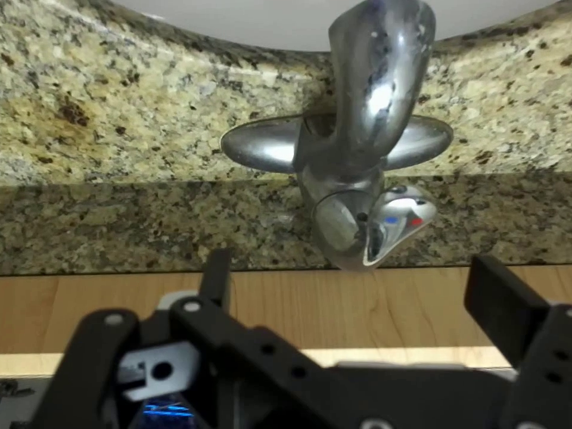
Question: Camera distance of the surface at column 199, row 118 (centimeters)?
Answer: Estimated at 29.6cm.

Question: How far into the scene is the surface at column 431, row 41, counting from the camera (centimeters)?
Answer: The camera is 17.4cm from the surface at column 431, row 41.

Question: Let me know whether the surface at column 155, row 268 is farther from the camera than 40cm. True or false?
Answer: False

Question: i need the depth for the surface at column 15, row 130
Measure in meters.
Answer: Estimated at 0.300m.

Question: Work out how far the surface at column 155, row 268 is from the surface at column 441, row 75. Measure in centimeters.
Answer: Looks like 23.1cm.

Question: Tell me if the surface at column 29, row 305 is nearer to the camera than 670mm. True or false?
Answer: True

